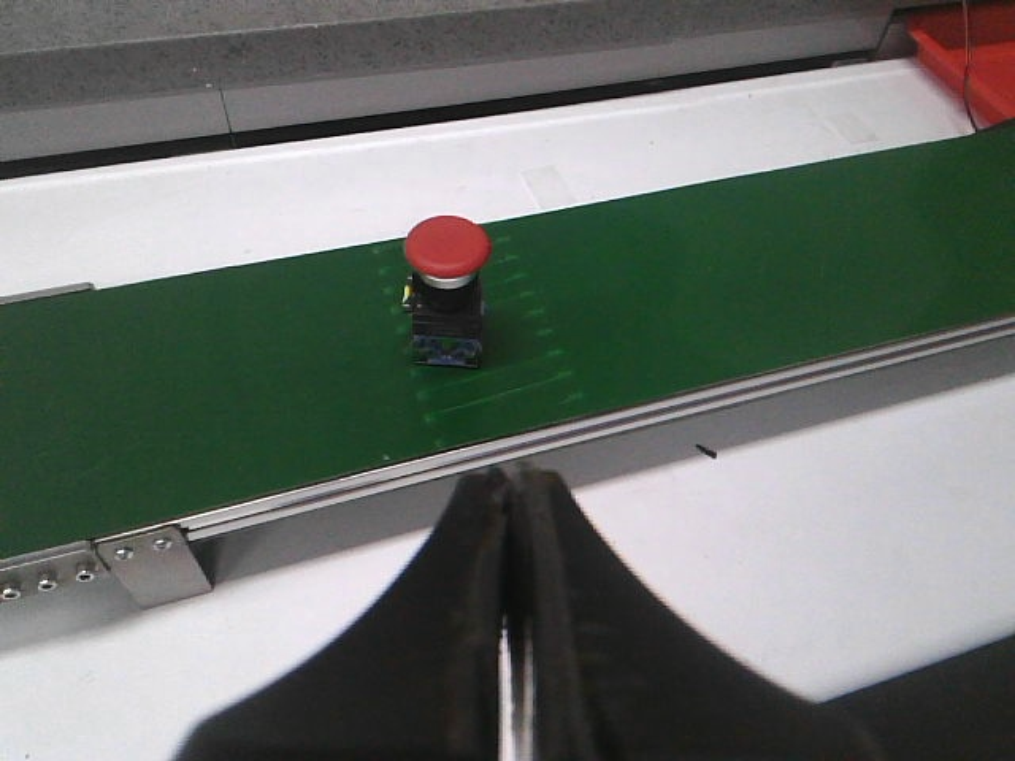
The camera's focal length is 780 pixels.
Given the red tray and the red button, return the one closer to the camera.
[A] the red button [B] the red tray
A
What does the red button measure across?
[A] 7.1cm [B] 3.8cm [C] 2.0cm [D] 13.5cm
B
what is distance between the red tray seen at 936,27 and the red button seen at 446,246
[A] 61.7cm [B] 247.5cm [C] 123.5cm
A
